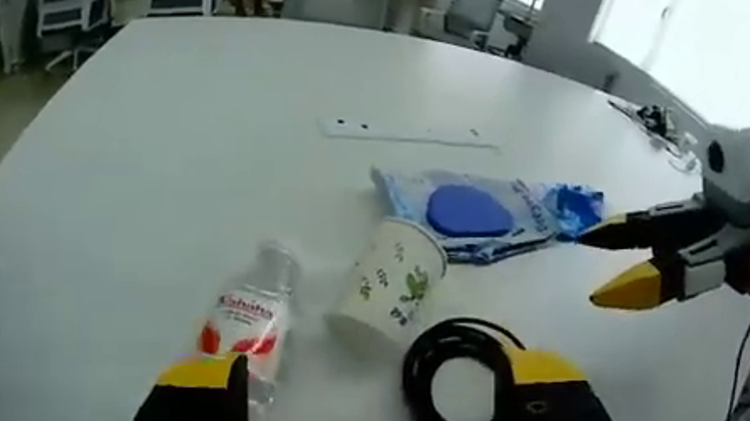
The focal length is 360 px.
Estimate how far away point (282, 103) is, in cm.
49.2
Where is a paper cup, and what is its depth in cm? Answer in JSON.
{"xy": [391, 278], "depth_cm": 22.7}
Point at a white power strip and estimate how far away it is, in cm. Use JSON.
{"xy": [336, 128], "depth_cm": 47.0}
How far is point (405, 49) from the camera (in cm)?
85.8
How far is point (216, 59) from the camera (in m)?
0.572
